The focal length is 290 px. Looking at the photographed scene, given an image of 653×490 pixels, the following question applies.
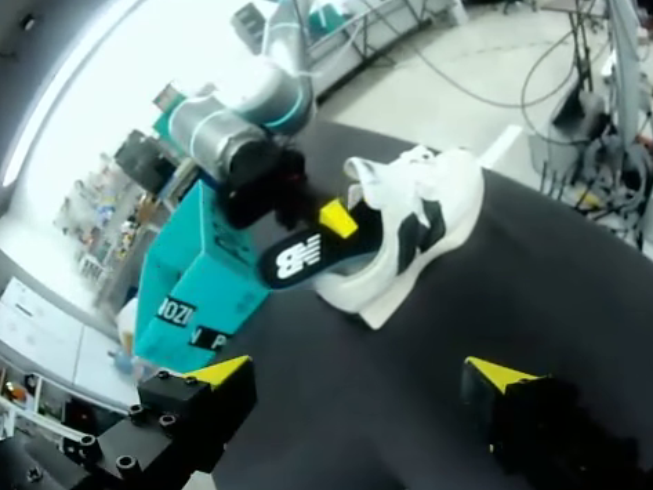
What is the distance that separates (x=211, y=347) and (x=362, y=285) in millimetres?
380

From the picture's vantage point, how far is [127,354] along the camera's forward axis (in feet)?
7.780

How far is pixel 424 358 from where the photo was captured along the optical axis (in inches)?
11.89

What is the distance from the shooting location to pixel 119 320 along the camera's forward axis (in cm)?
243.3

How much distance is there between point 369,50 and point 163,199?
2.840 meters

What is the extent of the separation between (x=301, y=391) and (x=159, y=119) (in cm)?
279.2

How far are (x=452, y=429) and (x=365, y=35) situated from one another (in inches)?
148.54

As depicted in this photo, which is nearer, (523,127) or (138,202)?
(523,127)

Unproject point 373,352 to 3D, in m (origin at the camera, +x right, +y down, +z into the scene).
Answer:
(0.057, 0.136, 0.347)

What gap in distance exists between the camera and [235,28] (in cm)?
210.3

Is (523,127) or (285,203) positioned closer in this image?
(285,203)

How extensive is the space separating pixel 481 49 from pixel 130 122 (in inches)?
140.29

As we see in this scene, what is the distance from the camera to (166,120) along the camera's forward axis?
2.276 metres

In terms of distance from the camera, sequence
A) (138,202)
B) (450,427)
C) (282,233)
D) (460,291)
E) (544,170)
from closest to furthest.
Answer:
(450,427) → (460,291) → (282,233) → (544,170) → (138,202)

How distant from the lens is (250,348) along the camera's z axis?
49.3 cm

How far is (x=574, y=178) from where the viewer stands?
2.573 feet

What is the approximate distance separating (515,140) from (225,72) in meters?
2.723

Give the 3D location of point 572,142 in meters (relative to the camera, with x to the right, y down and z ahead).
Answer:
(0.850, -0.376, 0.709)

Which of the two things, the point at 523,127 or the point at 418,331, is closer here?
the point at 418,331

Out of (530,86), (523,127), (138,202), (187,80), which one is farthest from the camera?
(138,202)

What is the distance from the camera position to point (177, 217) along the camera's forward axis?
75.6 cm

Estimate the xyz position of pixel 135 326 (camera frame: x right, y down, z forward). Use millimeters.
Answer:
(-416, 168, 515)

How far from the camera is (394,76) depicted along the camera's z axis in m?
2.597
